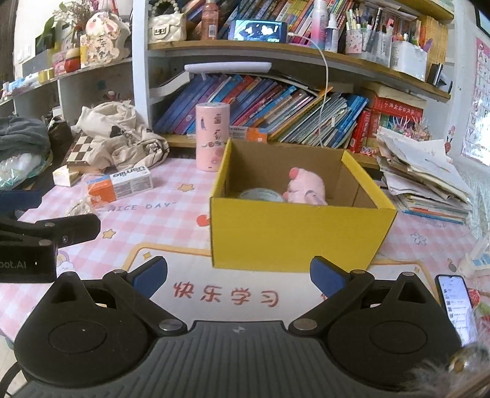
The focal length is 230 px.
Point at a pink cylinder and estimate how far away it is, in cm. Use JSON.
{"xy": [211, 115], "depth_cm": 49.4}
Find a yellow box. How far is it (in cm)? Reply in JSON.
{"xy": [254, 235], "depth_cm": 27.8}
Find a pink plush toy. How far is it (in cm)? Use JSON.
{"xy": [305, 188], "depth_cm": 38.8}
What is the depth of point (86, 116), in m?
0.486
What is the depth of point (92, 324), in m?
0.048
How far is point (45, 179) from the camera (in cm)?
47.7
